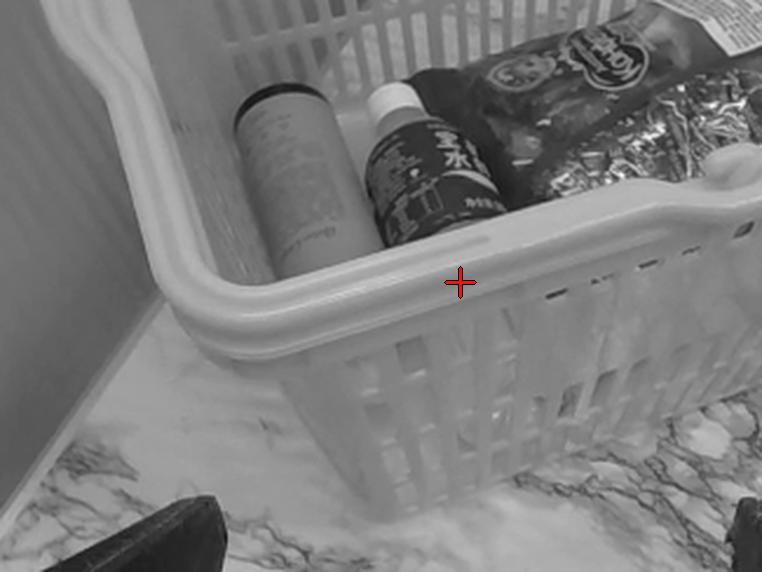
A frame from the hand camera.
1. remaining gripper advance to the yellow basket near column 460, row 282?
About 8 cm
